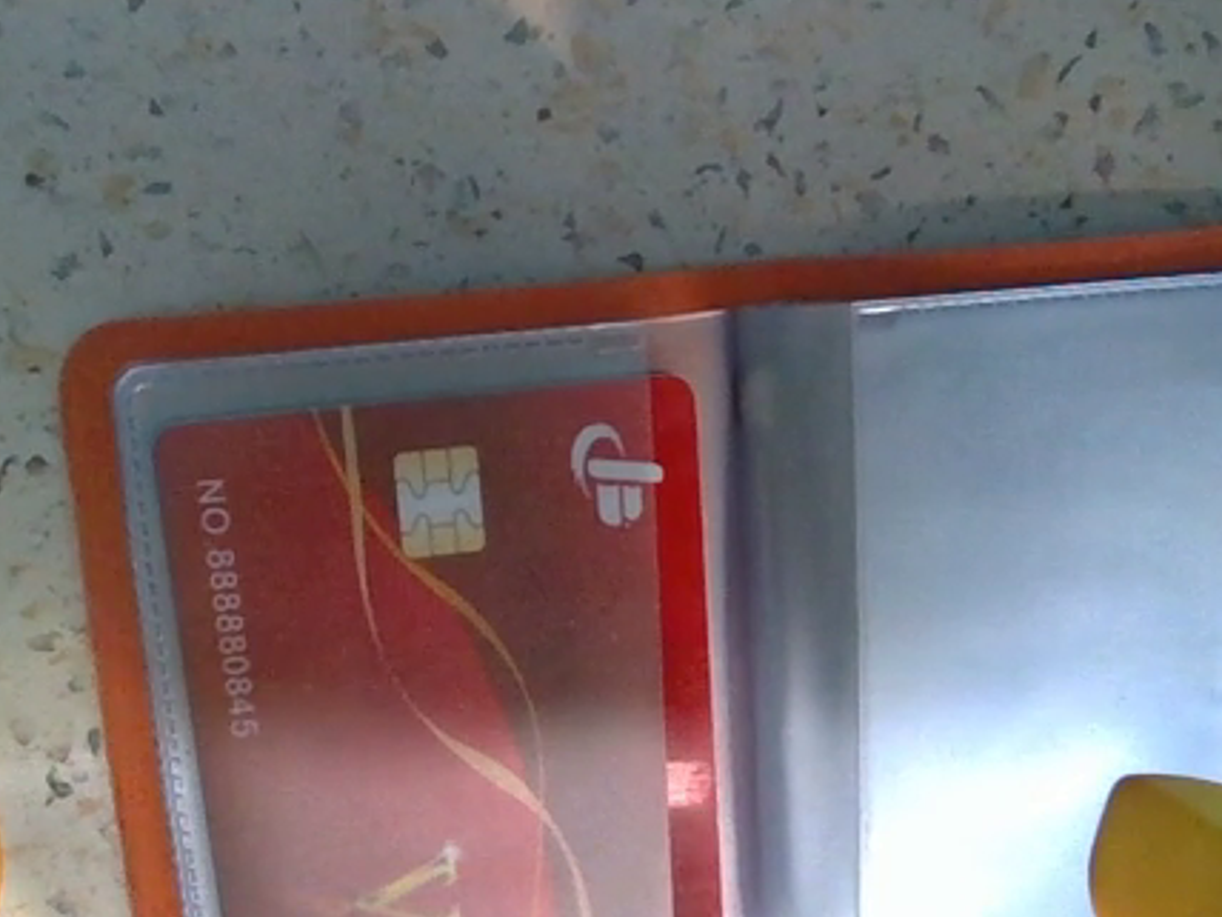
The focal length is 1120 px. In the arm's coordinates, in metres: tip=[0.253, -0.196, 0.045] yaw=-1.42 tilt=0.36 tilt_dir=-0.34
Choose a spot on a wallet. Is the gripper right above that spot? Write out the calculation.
Wallet: at (635, 681)
Spot straight below the gripper: (502, 717)
Error right in the image ≈ 0.014 m
Error up in the image ≈ 0.003 m
Image right, in the arm's axes = (cos(yaw), sin(yaw)) = (cos(-1.42), sin(-1.42)) = (0.150, -0.989)
Image up, in the arm's axes = (-sin(yaw), cos(yaw)) = (0.989, 0.150)
Move = error right · image right + error up · image up = 0.014 · (0.150, -0.989) + 0.003 · (0.989, 0.150) = (0.005, -0.013) m
New position = tip + move = (0.253, -0.196) + (0.005, -0.013) = (0.258, -0.209) m
Length of the move = √(0.005² + (-0.013)²) = 0.014 m
Lined up (within 0.02 m)? 0.014 < 0.02, so yes
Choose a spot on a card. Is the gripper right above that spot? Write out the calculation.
Card: at (446, 618)
Spot straight below the gripper: (502, 717)
Error right in the image ≈ -0.005 m
Error up in the image ≈ 0.011 m
Image right, in the arm's axes = (cos(yaw), sin(yaw)) = (cos(-1.42), sin(-1.42)) = (0.150, -0.989)
Image up, in the arm's axes = (-sin(yaw), cos(yaw)) = (0.989, 0.150)
Move = error right · image right + error up · image up = -0.005 · (0.150, -0.989) + 0.011 · (0.989, 0.150) = (0.010, 0.007) m
New position = tip + move = (0.253, -0.196) + (0.010, 0.007) = (0.263, -0.189) m
Length of the move = √(0.010² + 0.007²) = 0.012 m
Lined up (within 0.02 m)? 0.012 < 0.02, so yes
